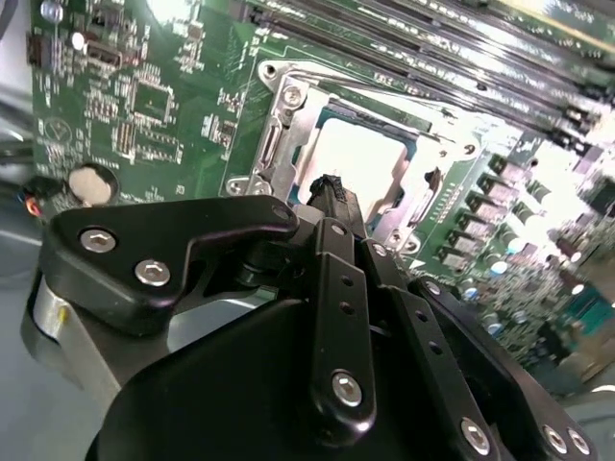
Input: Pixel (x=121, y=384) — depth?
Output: Around 2.5 inches.
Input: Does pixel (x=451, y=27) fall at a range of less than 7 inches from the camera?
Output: yes
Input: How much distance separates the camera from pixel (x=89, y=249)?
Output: Around 2.8 inches.
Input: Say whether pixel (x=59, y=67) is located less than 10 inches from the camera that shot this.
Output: yes
